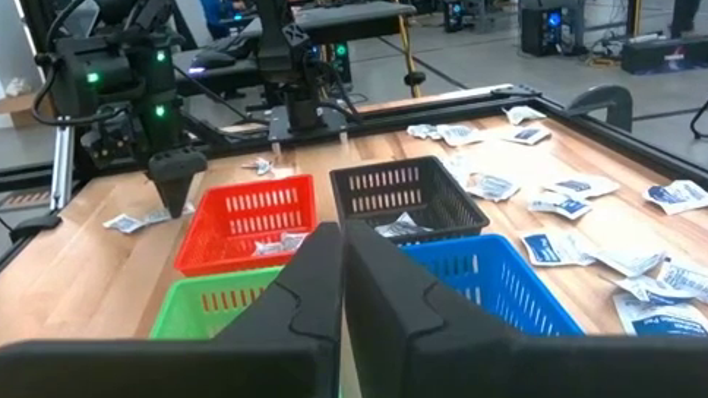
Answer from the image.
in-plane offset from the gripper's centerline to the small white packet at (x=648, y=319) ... 21.9 cm to the right, then 15.4 cm down.
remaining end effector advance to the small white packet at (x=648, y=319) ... 15.9 cm.
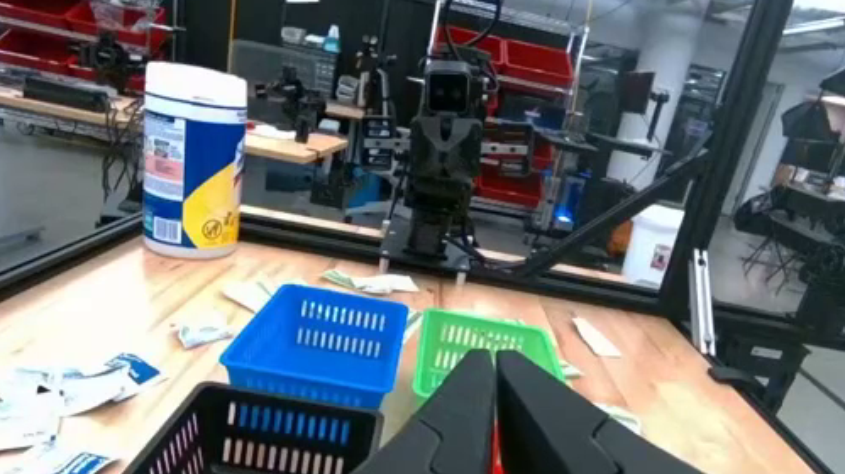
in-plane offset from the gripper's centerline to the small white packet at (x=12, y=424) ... 27.6 cm to the left, then 13.8 cm down.
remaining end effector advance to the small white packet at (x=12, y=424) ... 18.3 cm.
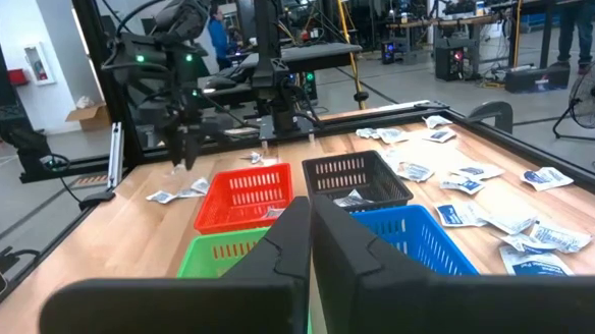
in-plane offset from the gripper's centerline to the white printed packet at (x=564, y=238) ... 27.9 cm to the right, then 14.5 cm down.
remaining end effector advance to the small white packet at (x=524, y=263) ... 16.0 cm.
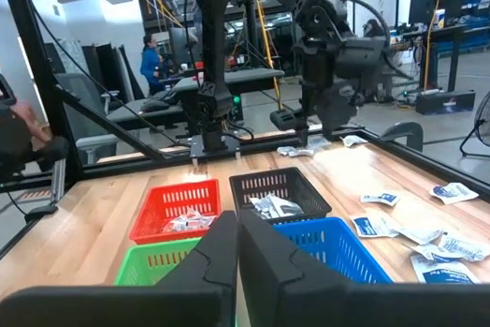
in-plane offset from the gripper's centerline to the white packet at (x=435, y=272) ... 21.8 cm to the right, then 15.0 cm down.
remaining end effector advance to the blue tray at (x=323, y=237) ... 19.2 cm.
